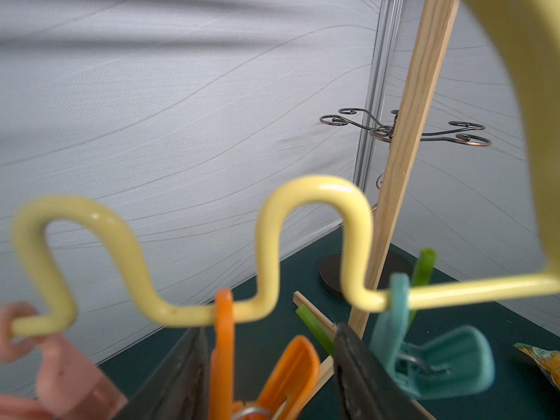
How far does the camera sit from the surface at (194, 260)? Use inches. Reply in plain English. 18.3 inches.
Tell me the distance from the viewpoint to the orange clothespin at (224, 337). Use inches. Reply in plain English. Close to 3.2 inches.
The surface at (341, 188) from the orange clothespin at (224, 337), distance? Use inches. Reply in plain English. 2.4 inches or so.
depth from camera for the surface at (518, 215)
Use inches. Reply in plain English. It's roughly 18.8 inches from the lens.
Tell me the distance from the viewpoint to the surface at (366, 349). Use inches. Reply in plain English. Close to 3.2 inches.
